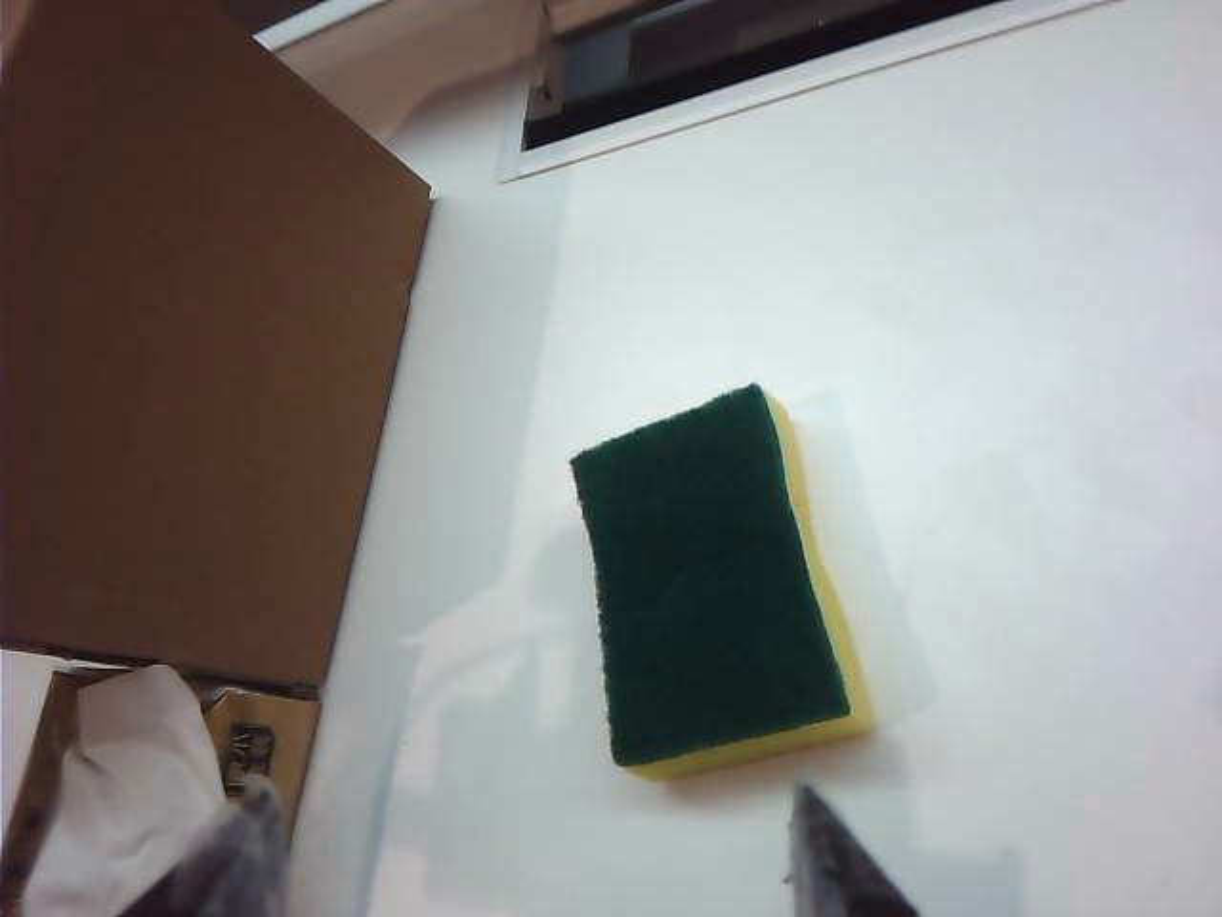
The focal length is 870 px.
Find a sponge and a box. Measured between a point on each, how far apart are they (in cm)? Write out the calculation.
Sponge: at (732, 667), depth: about 24.1 cm
Box: at (210, 239), depth: about 31.5 cm
Gap across the image: about 22.5 cm
Depth gap = 31.5 - 24.1 = 7.4 cm
Distance = sqrt(gap across the image^2 + depth gap^2) = sqrt(22.5^2 + 7.4^2) = 23.7 cm
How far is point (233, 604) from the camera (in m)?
0.313
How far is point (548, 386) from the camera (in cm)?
34.8
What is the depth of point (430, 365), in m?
0.385
